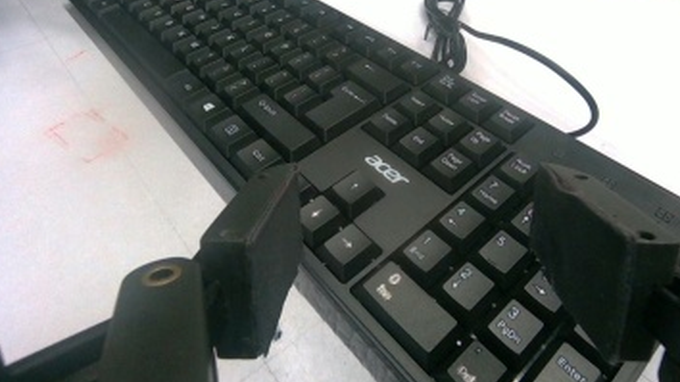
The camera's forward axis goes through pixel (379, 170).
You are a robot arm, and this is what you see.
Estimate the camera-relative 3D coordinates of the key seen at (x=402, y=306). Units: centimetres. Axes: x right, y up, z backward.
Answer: (0.8, -4.5, -13.8)
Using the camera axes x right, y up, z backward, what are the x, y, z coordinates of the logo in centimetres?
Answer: (0.5, -0.2, -18.1)
